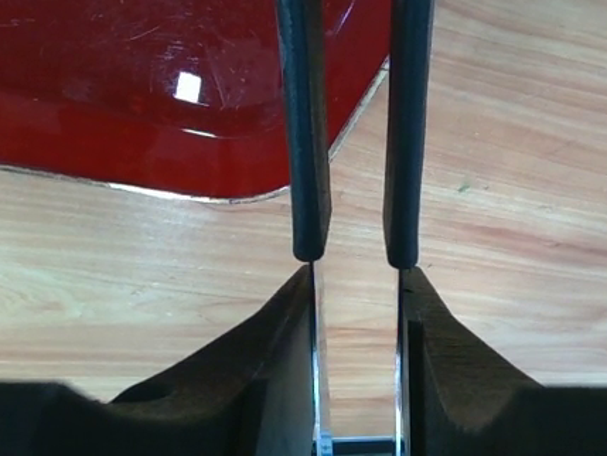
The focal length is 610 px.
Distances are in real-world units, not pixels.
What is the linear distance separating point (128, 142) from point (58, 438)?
0.489 ft

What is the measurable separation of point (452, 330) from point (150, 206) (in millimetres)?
140

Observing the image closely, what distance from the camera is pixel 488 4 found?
156 millimetres

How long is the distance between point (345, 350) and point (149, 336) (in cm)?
10.1

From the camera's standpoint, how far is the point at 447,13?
15.8 cm

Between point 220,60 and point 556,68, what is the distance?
10.0 centimetres

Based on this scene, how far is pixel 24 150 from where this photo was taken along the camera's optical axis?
0.540ft

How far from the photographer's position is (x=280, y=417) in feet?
0.26

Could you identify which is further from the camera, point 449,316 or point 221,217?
point 221,217

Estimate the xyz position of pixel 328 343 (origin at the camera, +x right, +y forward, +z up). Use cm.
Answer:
(1.4, 31.9, -5.9)

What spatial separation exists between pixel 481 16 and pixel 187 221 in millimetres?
123

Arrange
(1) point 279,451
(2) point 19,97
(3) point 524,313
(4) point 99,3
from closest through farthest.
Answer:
(1) point 279,451, (4) point 99,3, (2) point 19,97, (3) point 524,313

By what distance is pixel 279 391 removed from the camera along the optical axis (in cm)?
7.9

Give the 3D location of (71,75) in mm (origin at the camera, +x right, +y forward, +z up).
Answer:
(-59, 164, 40)

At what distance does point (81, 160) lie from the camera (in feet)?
0.56

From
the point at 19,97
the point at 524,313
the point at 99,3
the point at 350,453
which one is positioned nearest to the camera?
the point at 99,3

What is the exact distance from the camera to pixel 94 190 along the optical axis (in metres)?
0.21

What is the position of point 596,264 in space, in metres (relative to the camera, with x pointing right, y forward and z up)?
(0.143, 0.281, -0.018)

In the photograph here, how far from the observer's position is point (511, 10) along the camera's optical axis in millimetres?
158

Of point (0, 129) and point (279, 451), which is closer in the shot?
point (279, 451)

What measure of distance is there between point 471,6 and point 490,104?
0.04 m

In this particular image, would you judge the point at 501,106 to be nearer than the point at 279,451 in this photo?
No

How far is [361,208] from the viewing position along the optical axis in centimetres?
22.6
